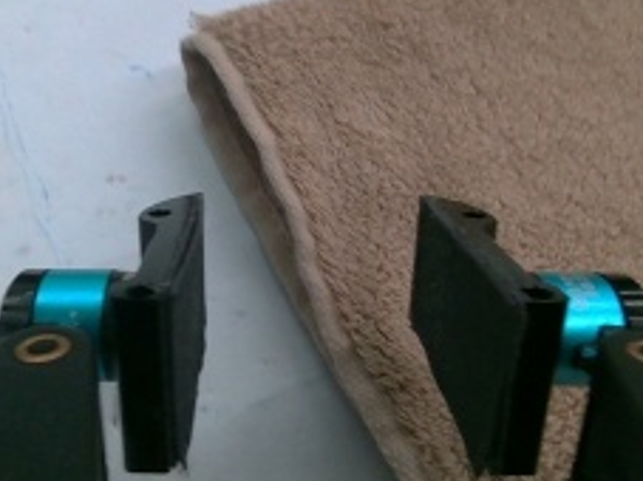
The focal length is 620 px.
- farther item, the point at (318, 224) vs the point at (502, 329): the point at (318, 224)
- the point at (46, 145) depth: 14 centimetres
- the point at (281, 199) observed depth: 12 centimetres
- real distance the point at (46, 145) to the point at (502, 329): 11 centimetres
